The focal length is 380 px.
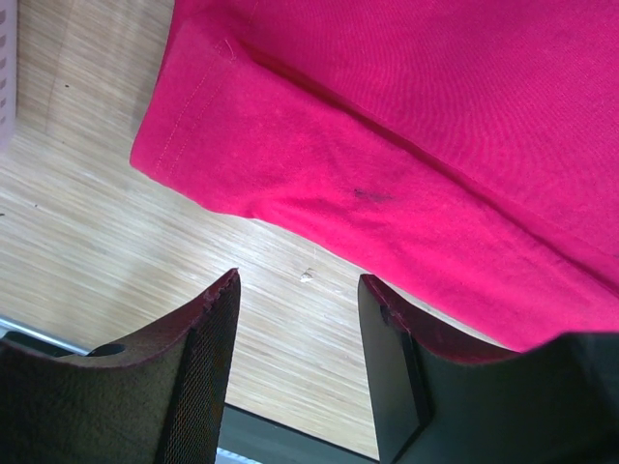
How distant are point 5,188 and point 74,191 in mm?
51

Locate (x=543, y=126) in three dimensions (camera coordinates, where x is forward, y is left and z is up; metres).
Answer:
(0.166, -0.103, 0.048)

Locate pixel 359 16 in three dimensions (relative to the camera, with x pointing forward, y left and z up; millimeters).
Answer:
(150, -19, 86)

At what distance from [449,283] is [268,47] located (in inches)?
6.41

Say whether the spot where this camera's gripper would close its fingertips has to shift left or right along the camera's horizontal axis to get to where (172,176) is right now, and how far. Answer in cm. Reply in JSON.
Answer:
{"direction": "left", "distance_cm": 6.7}

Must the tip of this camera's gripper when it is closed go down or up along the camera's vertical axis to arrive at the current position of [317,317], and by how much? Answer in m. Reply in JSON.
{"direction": "down", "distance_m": 0.043}

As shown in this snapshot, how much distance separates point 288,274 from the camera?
0.256 m

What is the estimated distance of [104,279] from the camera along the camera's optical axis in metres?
0.292

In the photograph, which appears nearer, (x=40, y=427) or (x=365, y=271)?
(x=40, y=427)

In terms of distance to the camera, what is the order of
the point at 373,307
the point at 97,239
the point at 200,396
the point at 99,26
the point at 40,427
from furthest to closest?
the point at 97,239 > the point at 99,26 > the point at 373,307 > the point at 200,396 > the point at 40,427

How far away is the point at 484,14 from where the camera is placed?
144 mm

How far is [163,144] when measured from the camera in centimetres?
18.3

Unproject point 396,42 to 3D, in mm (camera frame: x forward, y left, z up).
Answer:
(154, -35, 78)

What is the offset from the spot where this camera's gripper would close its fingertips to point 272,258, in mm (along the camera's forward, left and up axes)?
(99, 22, 2)

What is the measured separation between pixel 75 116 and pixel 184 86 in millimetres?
79

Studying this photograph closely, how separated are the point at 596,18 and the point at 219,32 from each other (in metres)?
0.142

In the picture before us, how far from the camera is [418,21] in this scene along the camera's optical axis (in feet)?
0.486

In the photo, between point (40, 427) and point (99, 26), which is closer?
point (40, 427)

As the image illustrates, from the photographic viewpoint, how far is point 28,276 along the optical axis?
30.4 centimetres

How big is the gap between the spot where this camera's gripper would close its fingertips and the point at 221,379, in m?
0.050

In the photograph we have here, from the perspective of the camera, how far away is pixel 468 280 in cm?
22.3

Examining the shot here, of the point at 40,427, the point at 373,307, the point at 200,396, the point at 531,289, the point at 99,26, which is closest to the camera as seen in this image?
the point at 40,427

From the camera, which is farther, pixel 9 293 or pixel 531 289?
pixel 9 293

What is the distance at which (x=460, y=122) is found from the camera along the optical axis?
6.69 inches

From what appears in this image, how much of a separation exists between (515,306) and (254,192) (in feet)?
0.565

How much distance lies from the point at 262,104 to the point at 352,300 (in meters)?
0.148

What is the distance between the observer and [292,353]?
31.6 cm
